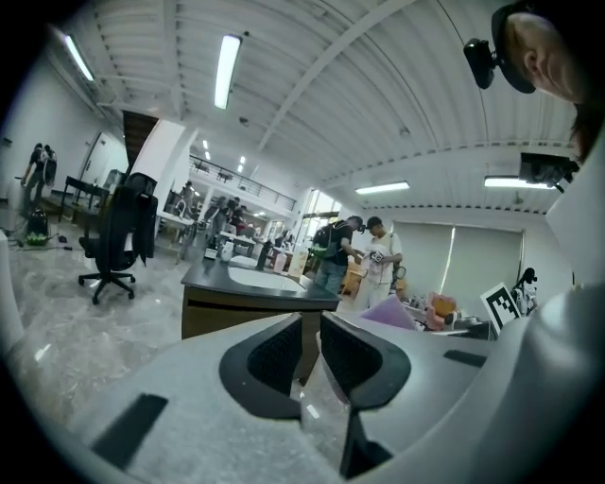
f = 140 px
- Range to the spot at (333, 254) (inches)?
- 71.1 inches
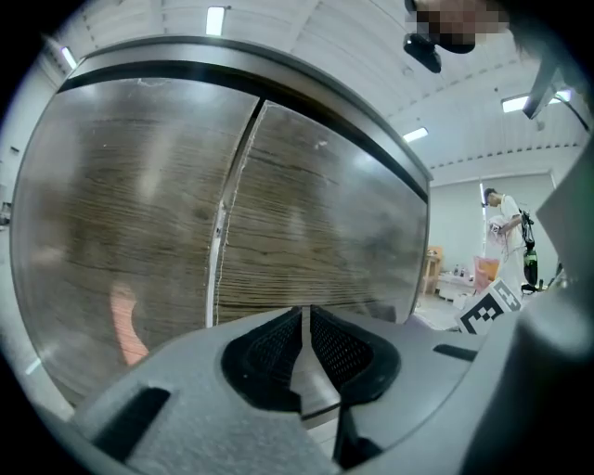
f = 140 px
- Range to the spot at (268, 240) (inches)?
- 4.6 inches
